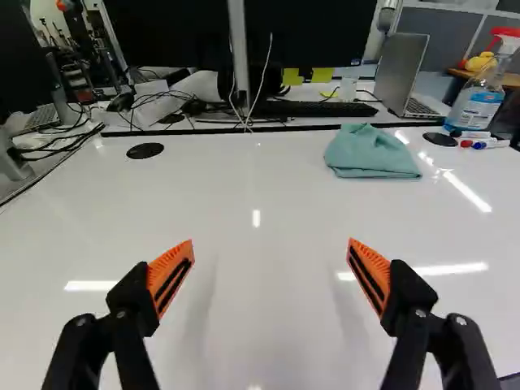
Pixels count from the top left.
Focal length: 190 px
Q1. A point further along the ray from the spray bottle @ <479, 101> past the black disc lies on which side of the black disc, left or right?
A1. left

Q2. If you cut the picture in two and binned the half with the black disc, which half, left or right, did you bin?
A2. left

